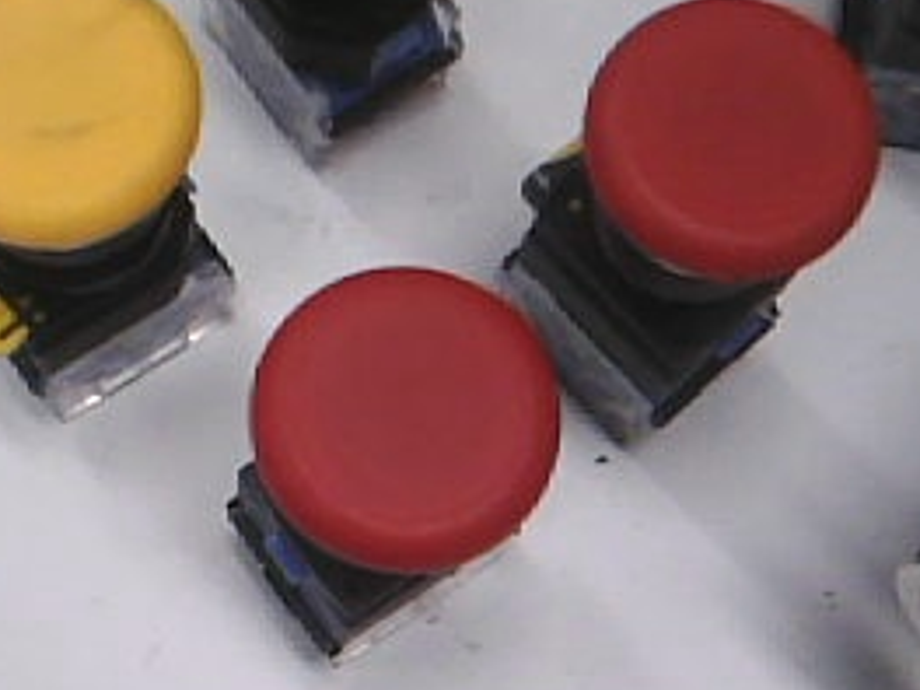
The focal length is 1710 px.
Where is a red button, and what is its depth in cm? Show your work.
Location: (404, 397)
Opposite edges: (253, 422), (557, 422)
Span in the image = 557 - 253 = 304 px
True span ≈ 3.7 cm
Distance from the camera = focal length * true span / span in the image = 1710 * 3.7 / 304 = 20.8 cm
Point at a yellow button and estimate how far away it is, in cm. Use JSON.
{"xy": [43, 78], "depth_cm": 21.2}
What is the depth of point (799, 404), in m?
0.29
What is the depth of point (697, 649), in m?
0.28
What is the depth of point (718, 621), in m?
0.28
